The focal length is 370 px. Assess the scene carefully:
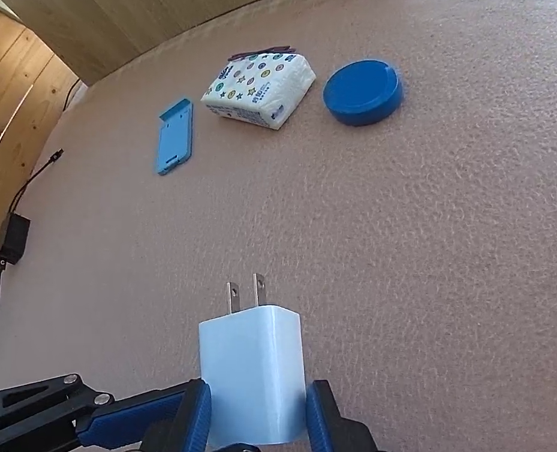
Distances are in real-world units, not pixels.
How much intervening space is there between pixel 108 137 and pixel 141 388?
0.32 meters

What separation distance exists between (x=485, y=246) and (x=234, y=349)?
11.9 centimetres

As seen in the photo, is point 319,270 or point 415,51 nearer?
point 319,270

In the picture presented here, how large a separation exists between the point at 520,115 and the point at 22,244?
0.58 metres

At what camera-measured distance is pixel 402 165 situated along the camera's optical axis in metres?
0.19

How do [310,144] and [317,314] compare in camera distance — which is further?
[310,144]

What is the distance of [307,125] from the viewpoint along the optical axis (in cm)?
24.1

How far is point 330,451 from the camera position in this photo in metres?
0.08

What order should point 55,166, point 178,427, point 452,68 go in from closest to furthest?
point 178,427 → point 452,68 → point 55,166

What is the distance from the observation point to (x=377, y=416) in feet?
0.46

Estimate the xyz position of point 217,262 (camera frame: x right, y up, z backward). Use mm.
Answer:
(-38, -22, -227)

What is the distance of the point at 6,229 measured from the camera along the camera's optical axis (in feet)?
1.40

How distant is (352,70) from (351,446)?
216 mm

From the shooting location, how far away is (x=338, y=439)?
8.1cm

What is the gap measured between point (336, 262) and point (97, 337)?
20.4 cm

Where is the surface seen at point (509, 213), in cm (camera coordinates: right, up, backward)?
(10.8, 1.1, -15.0)

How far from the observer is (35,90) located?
0.58m

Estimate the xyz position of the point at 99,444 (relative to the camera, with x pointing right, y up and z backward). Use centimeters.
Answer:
(-6.8, -8.0, -11.0)

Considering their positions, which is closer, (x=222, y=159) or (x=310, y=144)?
(x=310, y=144)

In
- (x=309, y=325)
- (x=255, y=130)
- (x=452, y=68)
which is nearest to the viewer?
(x=309, y=325)

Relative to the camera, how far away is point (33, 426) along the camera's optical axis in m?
0.10

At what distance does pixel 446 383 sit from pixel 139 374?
191 millimetres

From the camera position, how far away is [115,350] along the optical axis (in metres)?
0.24
